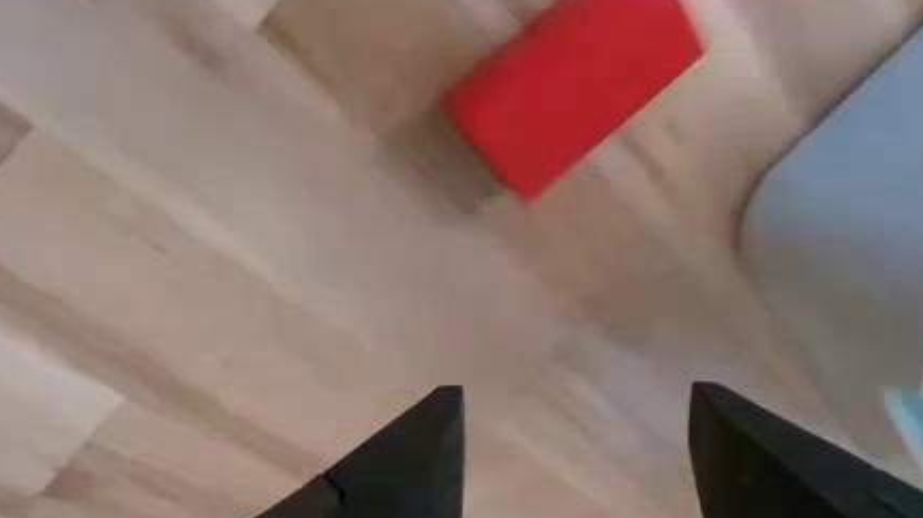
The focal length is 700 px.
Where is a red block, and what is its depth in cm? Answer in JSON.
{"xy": [570, 65], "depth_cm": 16.1}
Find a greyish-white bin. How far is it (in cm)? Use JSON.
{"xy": [851, 227], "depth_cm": 17.4}
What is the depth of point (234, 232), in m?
0.165
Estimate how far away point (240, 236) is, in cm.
16.6
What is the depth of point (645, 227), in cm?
20.8
